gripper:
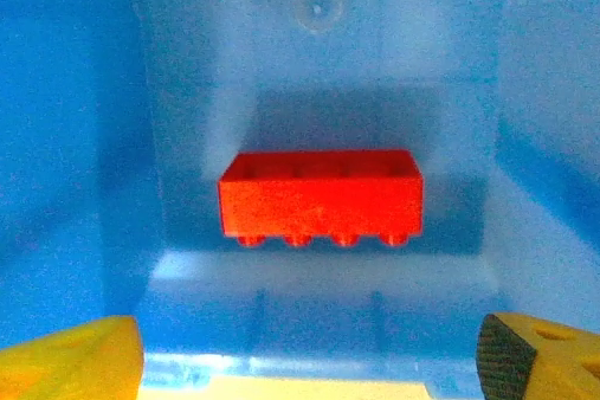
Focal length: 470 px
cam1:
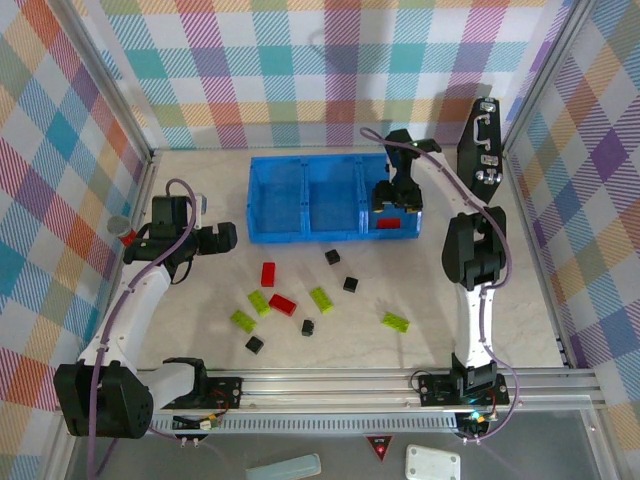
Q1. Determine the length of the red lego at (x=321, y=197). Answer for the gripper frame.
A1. 64 mm

